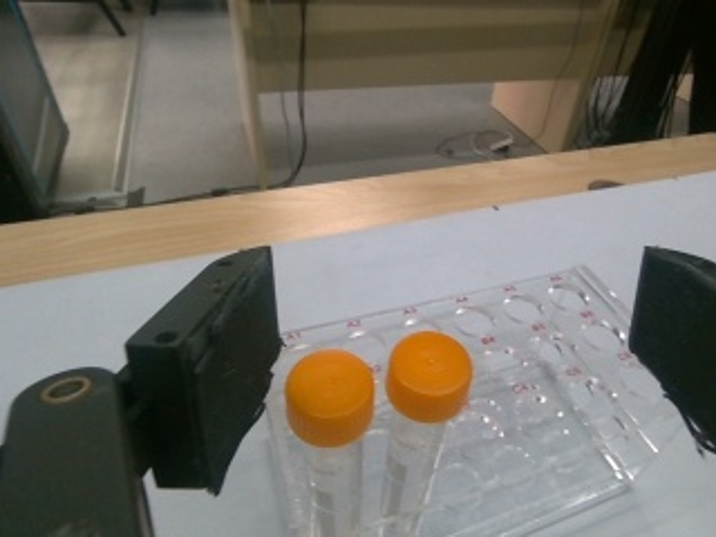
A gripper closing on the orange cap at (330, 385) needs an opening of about 0.02 meters.
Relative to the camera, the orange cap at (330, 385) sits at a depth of 0.11 meters.
